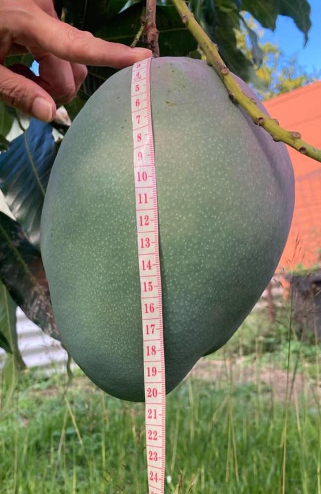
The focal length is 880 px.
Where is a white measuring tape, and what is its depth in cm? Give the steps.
Pixel: (149, 274)
Edges: (140, 64), (158, 491)
Apparent size = √((158 − 140)² + (491 − 64)²) = 427 px
True size ≈ 20.3 cm
Distance = focal length × true size / apparent size = 880 × 20.3 / 427 = 41.8 cm
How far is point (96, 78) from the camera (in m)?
0.591
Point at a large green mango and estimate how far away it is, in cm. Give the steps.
Pixel: (194, 223)
Edges: (110, 393), (209, 67)
Apparent size = √((209 − 110)² + (393 − 67)²) = 341 px
True size ≈ 16.5 cm
Distance = focal length × true size / apparent size = 880 × 16.5 / 341 = 42.6 cm
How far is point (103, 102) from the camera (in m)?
0.445
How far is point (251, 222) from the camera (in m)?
0.425
